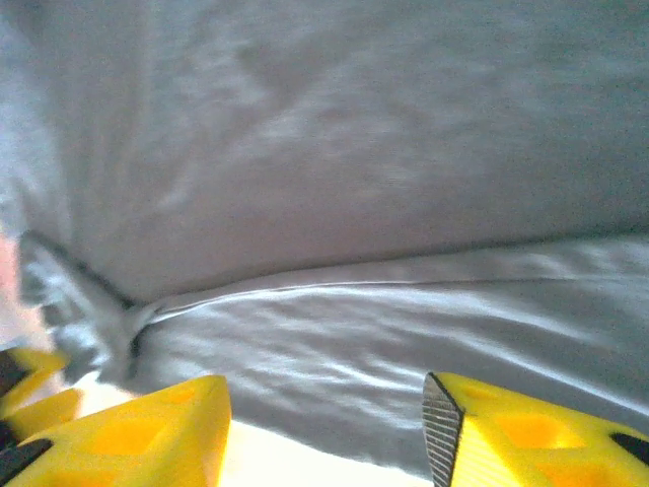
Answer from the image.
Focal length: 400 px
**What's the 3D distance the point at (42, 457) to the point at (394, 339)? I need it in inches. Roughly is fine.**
Approx. 6 in.

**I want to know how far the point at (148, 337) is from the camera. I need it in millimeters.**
Approx. 353 mm.

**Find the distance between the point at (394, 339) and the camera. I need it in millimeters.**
Approx. 194 mm.

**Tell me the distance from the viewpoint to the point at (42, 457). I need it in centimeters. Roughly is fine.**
Approx. 6 cm.

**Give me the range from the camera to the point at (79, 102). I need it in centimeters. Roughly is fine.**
Approx. 29 cm.

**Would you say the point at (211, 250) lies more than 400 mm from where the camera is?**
No.

